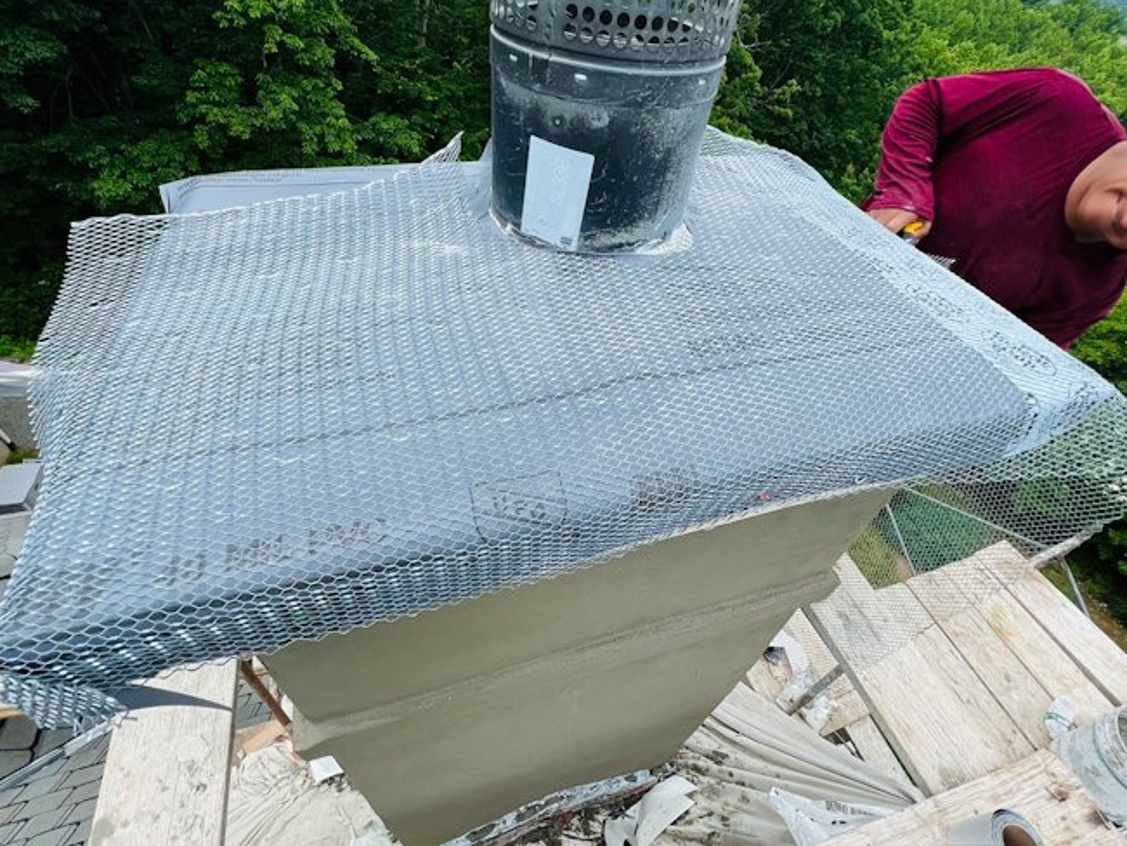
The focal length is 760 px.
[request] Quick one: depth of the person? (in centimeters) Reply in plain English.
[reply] The distance between the lens and the person is 143.6 cm.
